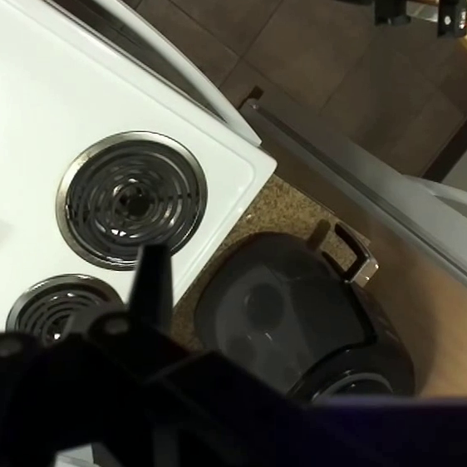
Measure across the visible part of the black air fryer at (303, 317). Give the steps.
Real size ~ 32.8 cm
Endpoints: (195, 331), (380, 308)
Size in pixels = sqrt((380 - 195)**2 + (331 - 308)**2) = 186 px
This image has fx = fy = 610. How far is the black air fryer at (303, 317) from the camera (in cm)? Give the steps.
Distance = focal length * real size / size in pixels = 610 * 32.8 / 186 = 107.6 cm
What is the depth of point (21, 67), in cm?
82.4
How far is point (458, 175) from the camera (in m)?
2.21
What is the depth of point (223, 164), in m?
1.00
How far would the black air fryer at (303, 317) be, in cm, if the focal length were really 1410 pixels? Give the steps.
Distance = focal length * real size / size in pixels = 1410 * 32.8 / 186 = 248.6 cm
